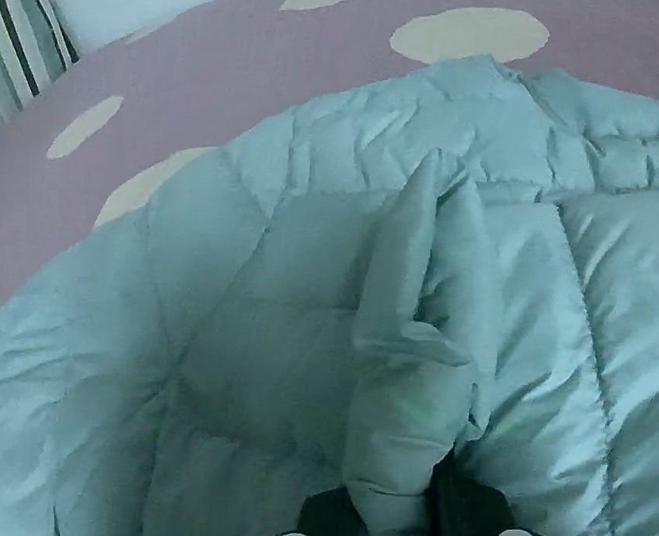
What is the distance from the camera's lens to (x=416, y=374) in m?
0.105

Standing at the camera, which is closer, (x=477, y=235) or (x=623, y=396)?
(x=623, y=396)

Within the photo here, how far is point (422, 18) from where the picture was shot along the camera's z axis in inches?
12.64

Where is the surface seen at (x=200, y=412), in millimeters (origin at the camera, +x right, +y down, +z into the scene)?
(-44, 46, 149)

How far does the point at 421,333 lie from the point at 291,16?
0.409 metres

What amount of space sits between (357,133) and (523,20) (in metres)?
0.179

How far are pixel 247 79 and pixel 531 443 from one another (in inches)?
12.61

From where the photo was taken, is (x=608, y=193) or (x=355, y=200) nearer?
(x=608, y=193)

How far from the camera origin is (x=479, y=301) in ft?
0.391

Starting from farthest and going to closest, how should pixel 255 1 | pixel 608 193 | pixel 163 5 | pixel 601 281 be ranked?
pixel 163 5, pixel 255 1, pixel 608 193, pixel 601 281

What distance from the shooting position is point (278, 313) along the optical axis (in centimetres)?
15.9

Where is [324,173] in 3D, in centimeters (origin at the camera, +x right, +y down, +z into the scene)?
(-0.3, -4.0, 20.3)

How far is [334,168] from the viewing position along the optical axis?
20.2cm

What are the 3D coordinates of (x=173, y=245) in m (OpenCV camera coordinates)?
(-0.069, -0.011, 0.203)

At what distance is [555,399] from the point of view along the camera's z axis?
10.7cm

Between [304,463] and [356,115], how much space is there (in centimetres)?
15.6

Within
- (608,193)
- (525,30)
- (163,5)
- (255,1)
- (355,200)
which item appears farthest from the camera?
(163,5)

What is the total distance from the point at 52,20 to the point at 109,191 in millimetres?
740

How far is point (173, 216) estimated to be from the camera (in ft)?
0.700

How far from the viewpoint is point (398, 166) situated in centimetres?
18.9

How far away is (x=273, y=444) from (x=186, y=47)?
478 millimetres

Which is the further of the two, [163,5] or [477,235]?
[163,5]

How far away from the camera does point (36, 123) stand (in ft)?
1.854
